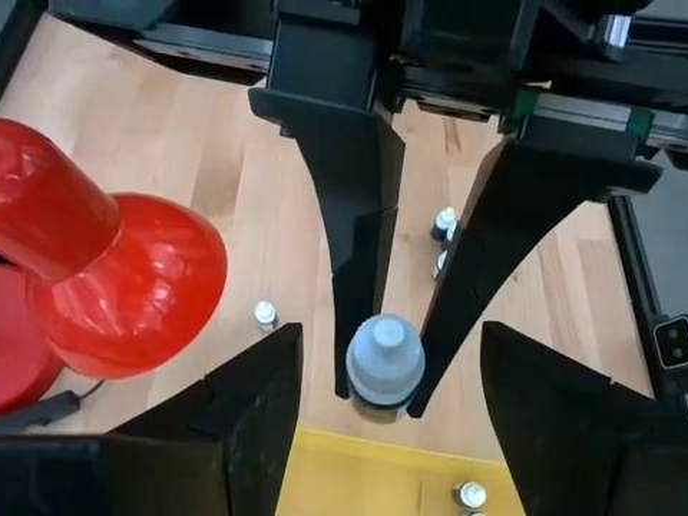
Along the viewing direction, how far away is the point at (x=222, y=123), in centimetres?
55.1 cm
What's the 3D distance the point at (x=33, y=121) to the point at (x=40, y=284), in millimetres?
391 mm
